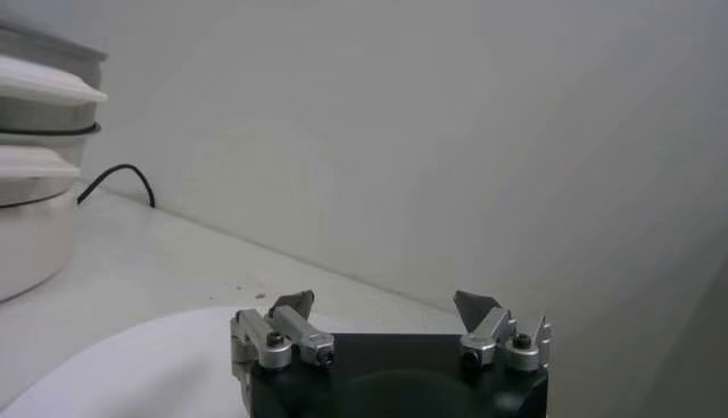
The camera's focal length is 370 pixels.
Q1. For this image, determine the depth of pixel column 228, row 349. Report lengths in inches. Digits only.
A1. 12.9

Q2. How long would a straight line from pixel column 367, row 130 to pixel column 163, row 72 be? Report lengths in inches. Digits only.
A2. 13.9

Q3. How far off is pixel column 250, row 225 from whoever took this picture? Report lengths in inches. Digits only.
A3. 23.9

Q4. What's the distance from my viewpoint to pixel column 179, row 212? Report lengths in inches. Digits only.
A4. 24.7

Q5. Pixel column 367, row 130 is how far from the camera? Report lengths in inches. Digits only.
A5. 21.5

Q6. Is pixel column 163, row 72 farther from the camera than pixel column 57, row 64?
A6. Yes

Q7. How much distance lies between pixel column 57, row 64 and pixel column 654, row 73, point to point? Report lengths in inches. Digits only.
A7. 24.8

